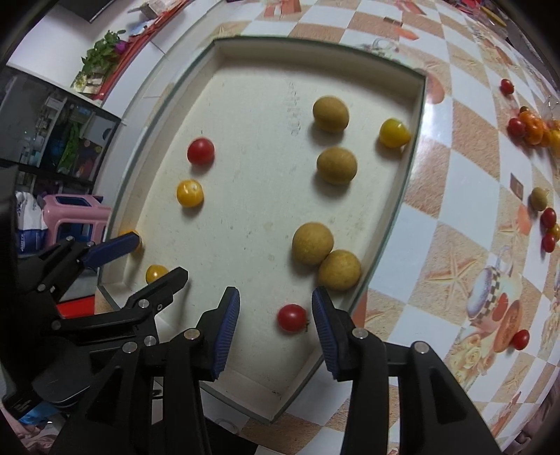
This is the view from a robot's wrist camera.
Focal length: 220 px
Given 10 centimetres, is the point at (174, 300) nearer the camera than that? True or false?
false

what is distance of the point at (281, 56) to the camera
Around 15.3 centimetres.

Which of these is closer to the viewer: the point at (156, 239) or the point at (420, 200)?
Should be the point at (420, 200).

Please verify whether the lens is less than 5 centimetres from the point at (399, 77). True or false?
false

Please estimate how far the point at (393, 145) lies from the point at (156, 239).
Just about 21.6 centimetres.

Where along the depth axis is the point at (393, 145), counting from the camera?
Roughly 12.7 centimetres.

Estimate depth: the point at (268, 424).
The depth is 11.3 centimetres.

